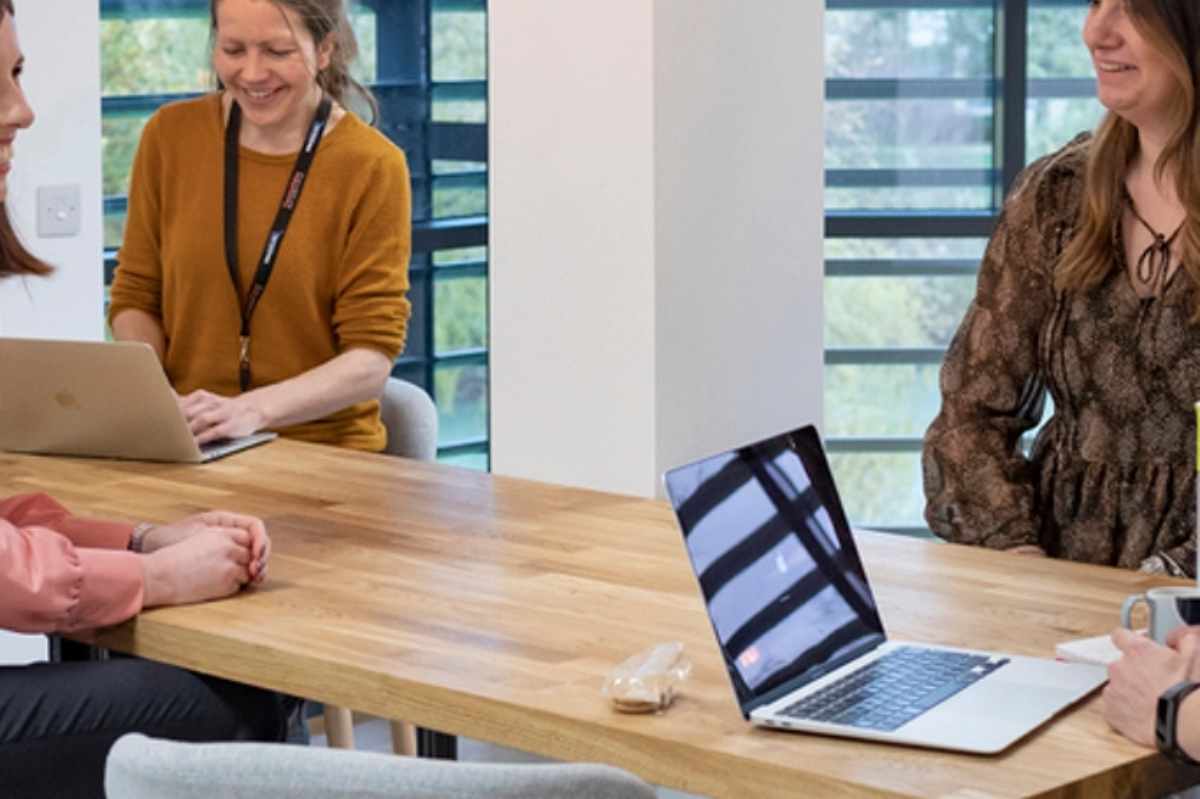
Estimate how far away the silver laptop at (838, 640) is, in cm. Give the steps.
Edges: (670, 470), (1005, 750)
Actual size ≈ 35.7 cm
Size in pixels = √((1005 - 670)² + (750 - 470)²) = 437 px
Focal length ≈ 2510 px
Depth = focal length · actual size / size in pixels = 2510 · 35.7 / 437 = 205.1 cm
